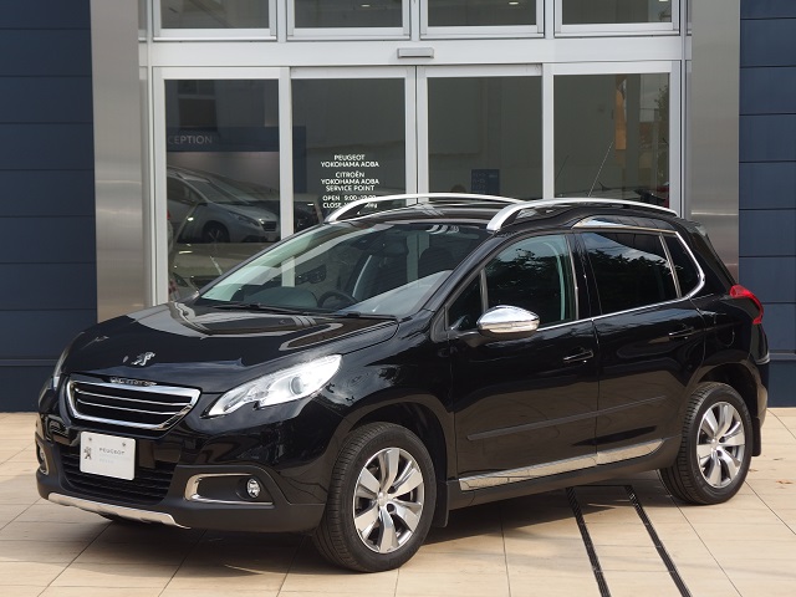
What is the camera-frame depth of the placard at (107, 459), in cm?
798.2
